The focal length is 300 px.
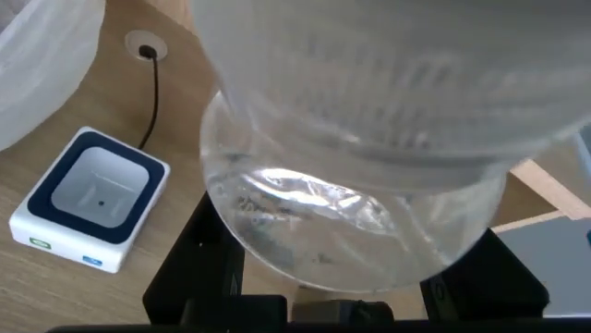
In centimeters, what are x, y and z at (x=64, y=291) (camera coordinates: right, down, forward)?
(-22.2, 12.2, 28.9)

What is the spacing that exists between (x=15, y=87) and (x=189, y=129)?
18.6 centimetres

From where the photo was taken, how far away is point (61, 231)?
0.850 feet

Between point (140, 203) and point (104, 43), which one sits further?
point (104, 43)

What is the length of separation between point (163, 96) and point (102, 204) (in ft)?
0.640

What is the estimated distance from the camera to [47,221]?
0.833 ft

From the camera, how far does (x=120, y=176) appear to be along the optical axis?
0.305 meters

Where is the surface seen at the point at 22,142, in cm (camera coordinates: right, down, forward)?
(-28.8, -2.4, 31.8)

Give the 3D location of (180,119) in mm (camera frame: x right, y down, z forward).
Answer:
(-162, -64, 428)

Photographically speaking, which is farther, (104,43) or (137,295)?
(104,43)

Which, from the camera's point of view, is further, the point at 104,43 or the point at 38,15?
the point at 104,43

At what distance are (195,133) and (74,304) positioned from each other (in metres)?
0.239

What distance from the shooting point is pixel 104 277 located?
1.015 ft

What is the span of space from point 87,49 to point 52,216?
24.1 cm

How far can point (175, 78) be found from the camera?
0.450m

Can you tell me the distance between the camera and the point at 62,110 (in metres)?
0.353

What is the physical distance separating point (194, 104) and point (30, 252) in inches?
10.19

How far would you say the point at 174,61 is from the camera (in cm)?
46.0

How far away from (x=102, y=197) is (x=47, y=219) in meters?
0.045

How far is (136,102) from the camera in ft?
1.328

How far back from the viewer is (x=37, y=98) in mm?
325
